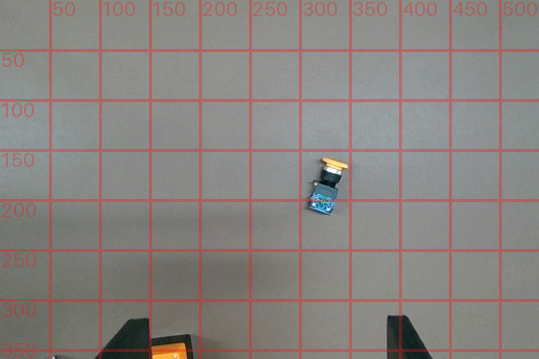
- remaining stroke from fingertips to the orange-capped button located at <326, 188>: 41 centimetres
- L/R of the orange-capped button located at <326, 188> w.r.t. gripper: Right
